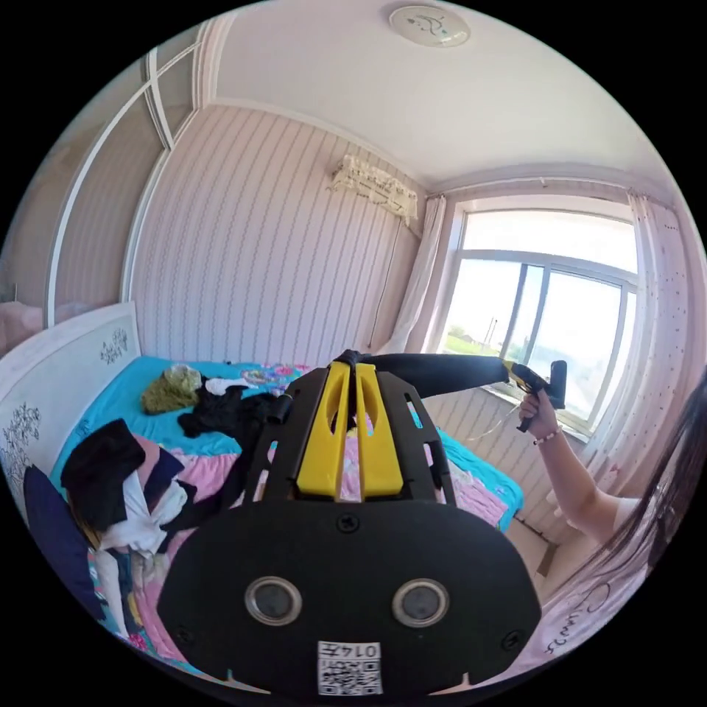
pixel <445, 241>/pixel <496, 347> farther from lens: pixel <445, 241>
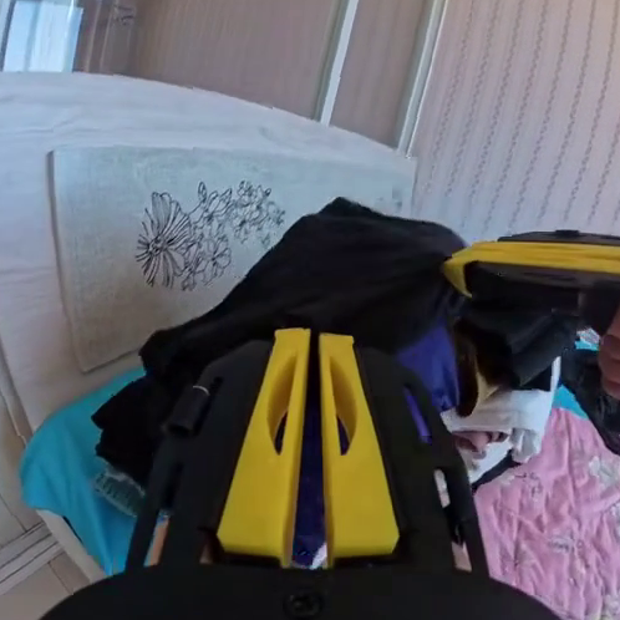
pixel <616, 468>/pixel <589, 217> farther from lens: pixel <589, 217>
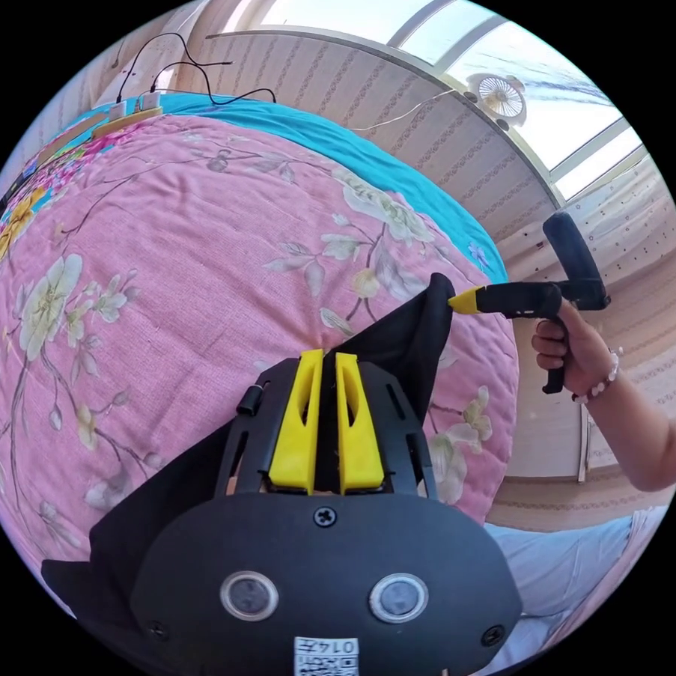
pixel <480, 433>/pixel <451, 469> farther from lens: pixel <480, 433>
